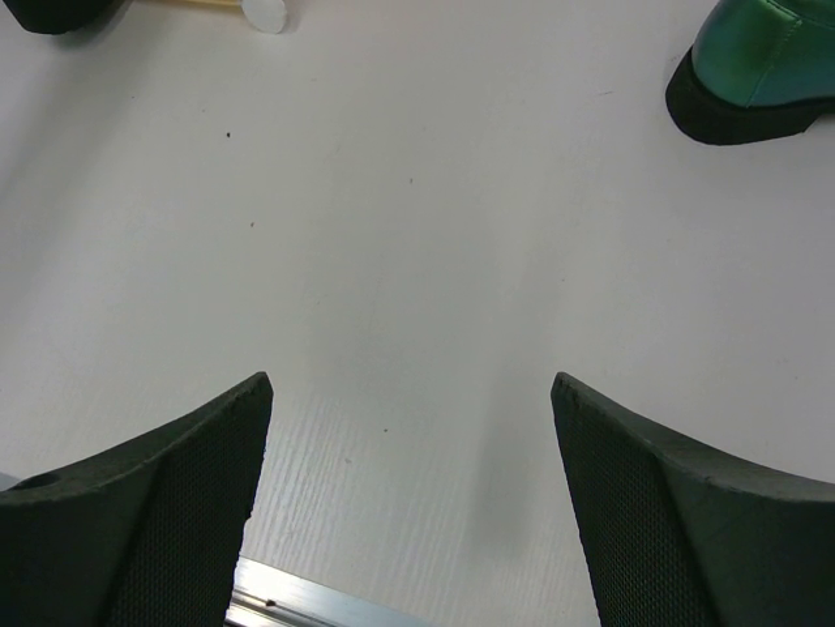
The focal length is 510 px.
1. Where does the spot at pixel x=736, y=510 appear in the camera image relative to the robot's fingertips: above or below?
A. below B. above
A
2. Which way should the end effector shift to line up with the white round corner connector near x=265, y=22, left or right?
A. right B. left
B
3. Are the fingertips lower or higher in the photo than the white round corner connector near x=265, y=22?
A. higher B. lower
B
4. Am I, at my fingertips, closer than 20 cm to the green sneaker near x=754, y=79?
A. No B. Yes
A
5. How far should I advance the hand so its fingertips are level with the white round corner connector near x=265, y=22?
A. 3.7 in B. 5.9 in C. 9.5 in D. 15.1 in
D
